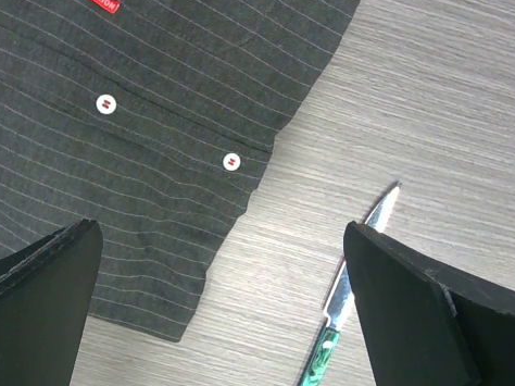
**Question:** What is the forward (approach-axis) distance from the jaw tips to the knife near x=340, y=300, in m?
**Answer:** 0.055 m.

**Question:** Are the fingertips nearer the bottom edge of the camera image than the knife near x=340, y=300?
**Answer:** No.

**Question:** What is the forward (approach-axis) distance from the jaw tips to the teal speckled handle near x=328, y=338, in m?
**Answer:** 0.032 m.

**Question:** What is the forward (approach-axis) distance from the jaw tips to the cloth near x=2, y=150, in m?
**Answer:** 0.100 m.

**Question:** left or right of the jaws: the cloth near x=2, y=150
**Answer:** Left.

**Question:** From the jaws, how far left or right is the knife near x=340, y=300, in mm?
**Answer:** Right: 87 mm.

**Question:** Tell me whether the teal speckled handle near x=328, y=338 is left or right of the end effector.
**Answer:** Right.

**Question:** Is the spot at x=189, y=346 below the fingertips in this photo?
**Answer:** Yes.

